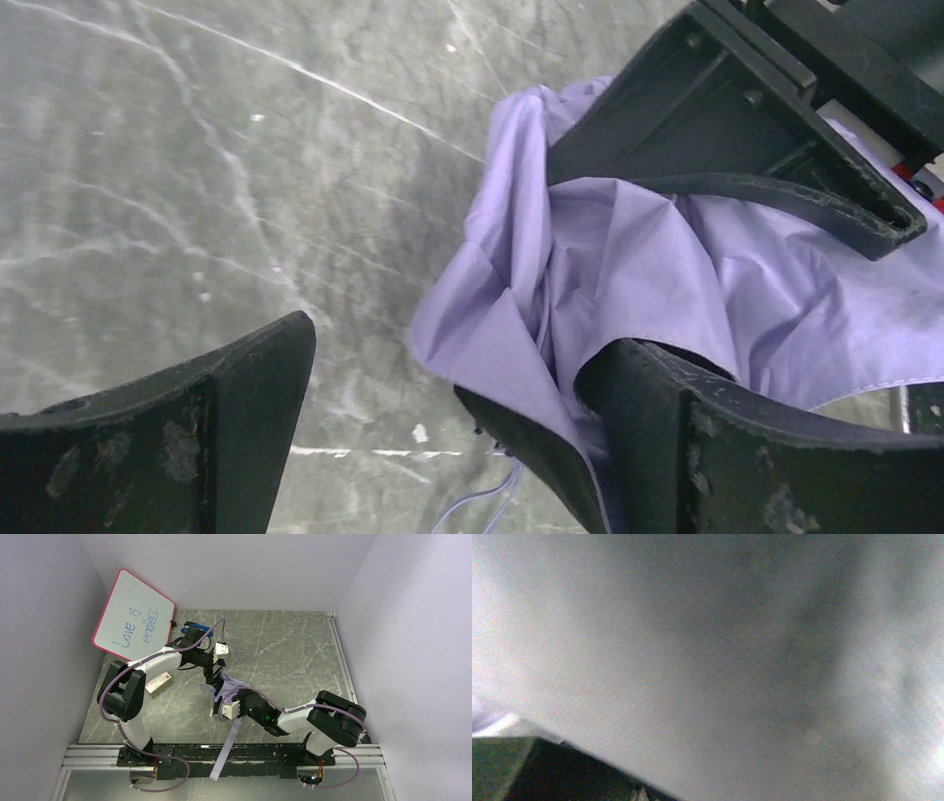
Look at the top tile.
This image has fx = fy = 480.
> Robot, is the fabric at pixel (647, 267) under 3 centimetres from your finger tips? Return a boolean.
false
